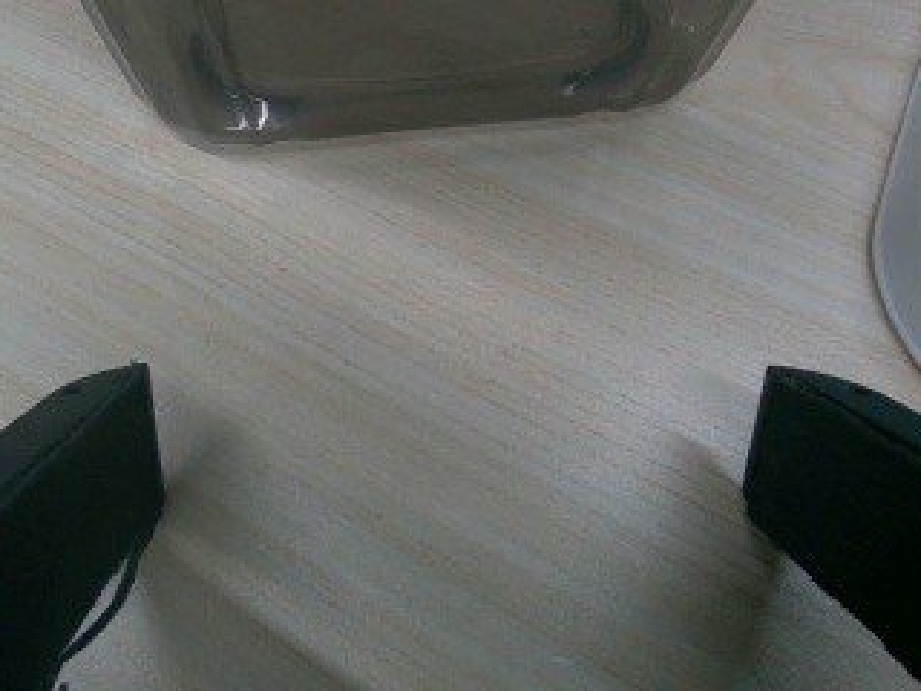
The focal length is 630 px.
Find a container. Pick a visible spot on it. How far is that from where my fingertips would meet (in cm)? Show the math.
Where the fingertips would meet: at (445, 381), depth: about 11.2 cm
Container: at (254, 70), depth: about 11.0 cm
Ahead = object depth - fingertip depth = 11.0 - 11.2 = -0.2 cm
Right of the fingertips: about -3.4 cm
Down from the fingertips: about -5.5 cm
Distance = sqrt(ahead^2 + right^2 + down^2) = sqrt((-0.2)^2 + (-3.4)^2 + (-5.5)^2) = 6.5 cm
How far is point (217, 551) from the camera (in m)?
0.094
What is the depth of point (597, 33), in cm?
11.5
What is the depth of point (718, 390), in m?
0.106
